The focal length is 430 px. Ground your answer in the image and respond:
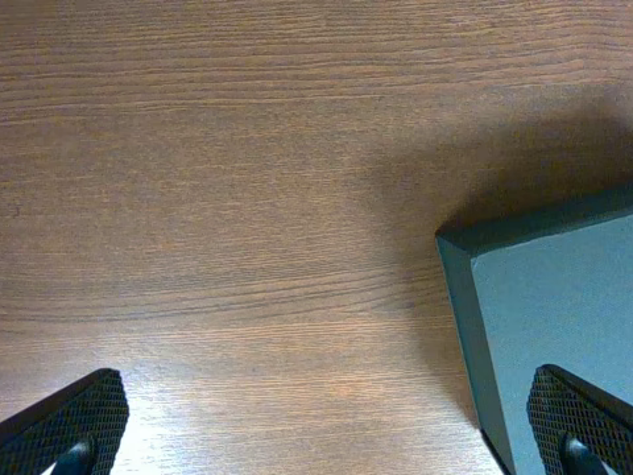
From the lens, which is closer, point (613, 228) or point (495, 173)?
point (613, 228)

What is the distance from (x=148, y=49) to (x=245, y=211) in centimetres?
14.1

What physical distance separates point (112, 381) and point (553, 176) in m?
0.341

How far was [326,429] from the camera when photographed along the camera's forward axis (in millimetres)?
370

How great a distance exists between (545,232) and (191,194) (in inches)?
10.04

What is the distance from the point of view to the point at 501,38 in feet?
1.035

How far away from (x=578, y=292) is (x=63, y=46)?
40.1 cm

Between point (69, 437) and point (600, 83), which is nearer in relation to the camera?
point (69, 437)

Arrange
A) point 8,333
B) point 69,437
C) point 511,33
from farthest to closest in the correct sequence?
1. point 8,333
2. point 511,33
3. point 69,437

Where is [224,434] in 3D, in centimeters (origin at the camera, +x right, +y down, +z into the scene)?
(-7.9, 17.1, 37.3)

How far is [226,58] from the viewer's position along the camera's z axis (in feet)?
1.061

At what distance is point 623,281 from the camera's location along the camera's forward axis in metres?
0.260

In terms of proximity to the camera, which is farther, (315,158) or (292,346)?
(292,346)

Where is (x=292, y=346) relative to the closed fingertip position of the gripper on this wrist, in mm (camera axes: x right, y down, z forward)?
(-22, 57, 263)

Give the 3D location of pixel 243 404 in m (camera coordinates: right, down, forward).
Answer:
(-0.062, 0.143, 0.367)

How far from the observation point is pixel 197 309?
0.355 metres

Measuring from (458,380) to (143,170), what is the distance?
1.017ft

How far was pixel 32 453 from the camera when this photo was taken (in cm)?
6.8

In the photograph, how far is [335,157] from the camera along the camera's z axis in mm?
333

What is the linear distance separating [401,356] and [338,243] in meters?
0.111

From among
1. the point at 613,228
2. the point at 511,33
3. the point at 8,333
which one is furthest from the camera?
the point at 8,333

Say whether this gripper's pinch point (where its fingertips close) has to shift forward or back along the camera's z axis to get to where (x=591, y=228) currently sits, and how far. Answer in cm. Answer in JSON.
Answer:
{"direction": "forward", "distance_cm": 16.0}

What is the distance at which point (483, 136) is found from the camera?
0.327m

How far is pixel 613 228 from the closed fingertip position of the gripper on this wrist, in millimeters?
244

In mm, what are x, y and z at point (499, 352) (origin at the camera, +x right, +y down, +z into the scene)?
(117, 74, 270)

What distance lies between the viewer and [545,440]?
0.088 m

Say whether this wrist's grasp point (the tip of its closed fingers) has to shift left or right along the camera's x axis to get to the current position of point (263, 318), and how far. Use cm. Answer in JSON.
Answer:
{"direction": "left", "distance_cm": 4.6}
